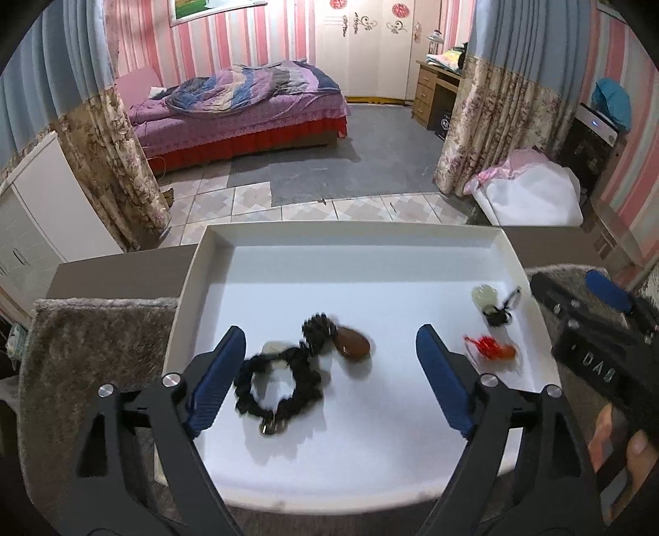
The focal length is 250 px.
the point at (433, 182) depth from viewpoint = 1.68 m
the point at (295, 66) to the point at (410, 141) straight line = 1.56 m
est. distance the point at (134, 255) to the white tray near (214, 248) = 0.14 m
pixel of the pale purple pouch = not in the image
